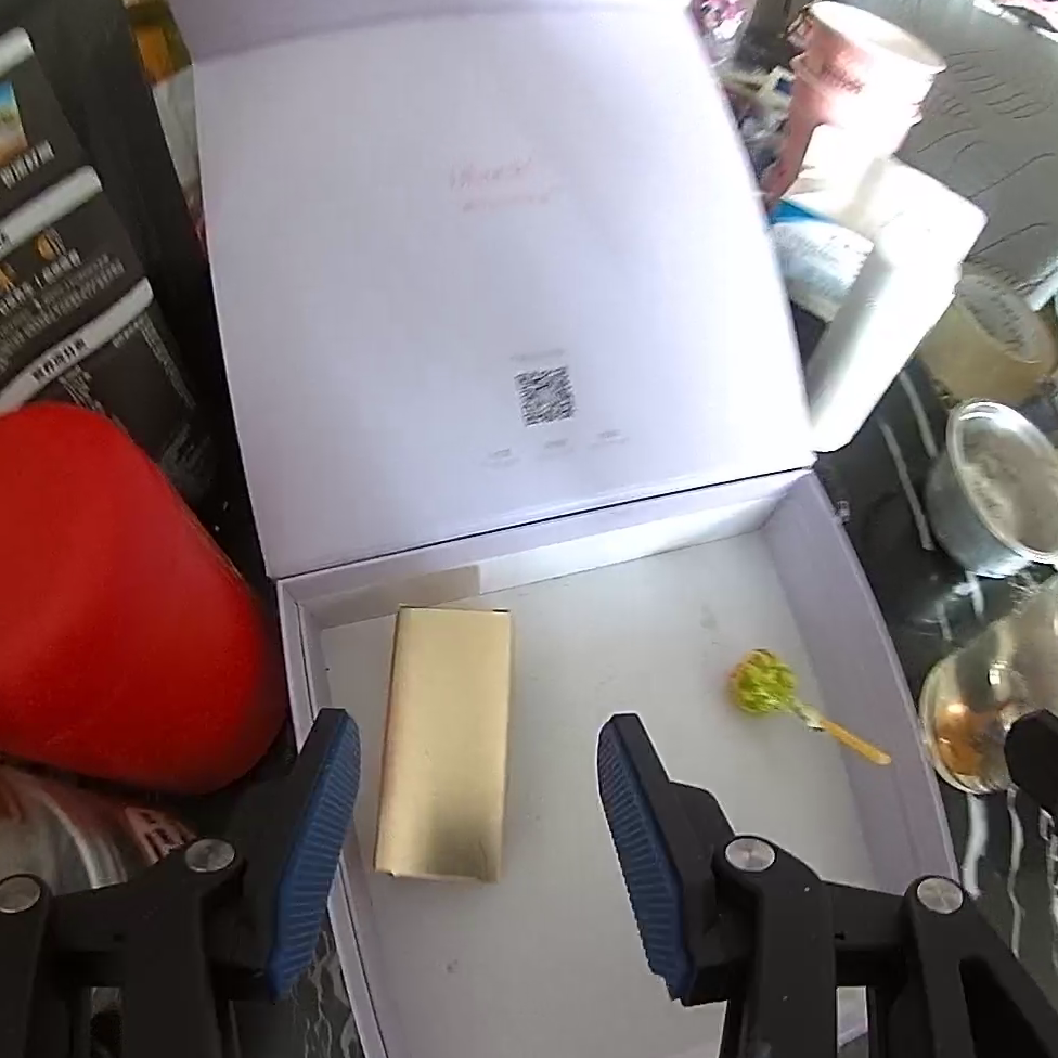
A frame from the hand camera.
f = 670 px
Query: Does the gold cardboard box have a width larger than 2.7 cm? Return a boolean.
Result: True
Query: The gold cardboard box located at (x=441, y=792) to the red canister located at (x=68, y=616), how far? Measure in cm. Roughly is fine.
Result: 14 cm.
